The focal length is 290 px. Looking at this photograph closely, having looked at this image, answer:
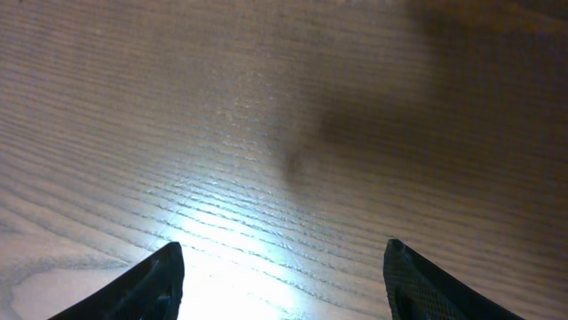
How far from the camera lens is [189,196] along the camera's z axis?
17.1 centimetres

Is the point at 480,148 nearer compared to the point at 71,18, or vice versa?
the point at 480,148

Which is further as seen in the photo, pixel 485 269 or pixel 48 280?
pixel 48 280

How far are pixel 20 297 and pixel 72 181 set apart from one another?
3.27 inches

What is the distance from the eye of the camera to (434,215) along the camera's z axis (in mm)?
157

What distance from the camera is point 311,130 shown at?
0.534ft

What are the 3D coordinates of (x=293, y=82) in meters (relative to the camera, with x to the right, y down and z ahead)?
(0.007, -0.043, 0.163)

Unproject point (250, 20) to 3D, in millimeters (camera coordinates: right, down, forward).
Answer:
(-18, -79, 164)

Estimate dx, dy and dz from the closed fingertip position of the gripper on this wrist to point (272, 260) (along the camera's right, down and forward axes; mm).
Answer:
(-5, 24, 72)

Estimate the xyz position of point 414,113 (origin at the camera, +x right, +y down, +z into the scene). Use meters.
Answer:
(0.073, -0.025, 0.157)

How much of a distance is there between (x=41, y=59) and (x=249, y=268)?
0.598 ft

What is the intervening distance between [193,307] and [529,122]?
0.215 metres

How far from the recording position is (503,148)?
15.3cm

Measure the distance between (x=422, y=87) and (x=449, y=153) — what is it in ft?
0.127

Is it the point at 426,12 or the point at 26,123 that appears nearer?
the point at 426,12

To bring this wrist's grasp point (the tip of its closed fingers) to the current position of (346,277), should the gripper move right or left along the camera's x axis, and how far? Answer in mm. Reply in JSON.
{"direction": "right", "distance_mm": 37}

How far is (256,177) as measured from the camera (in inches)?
6.55

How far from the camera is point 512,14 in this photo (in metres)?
0.151

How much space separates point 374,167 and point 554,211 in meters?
0.096

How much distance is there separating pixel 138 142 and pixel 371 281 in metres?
0.158

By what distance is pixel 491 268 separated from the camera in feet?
0.509

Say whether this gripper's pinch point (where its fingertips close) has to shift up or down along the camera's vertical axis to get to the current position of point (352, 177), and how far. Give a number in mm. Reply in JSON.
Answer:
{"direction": "up", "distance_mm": 24}

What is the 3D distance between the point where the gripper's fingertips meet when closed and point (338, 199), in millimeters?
76

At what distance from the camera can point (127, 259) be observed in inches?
6.91

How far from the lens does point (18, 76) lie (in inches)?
7.05
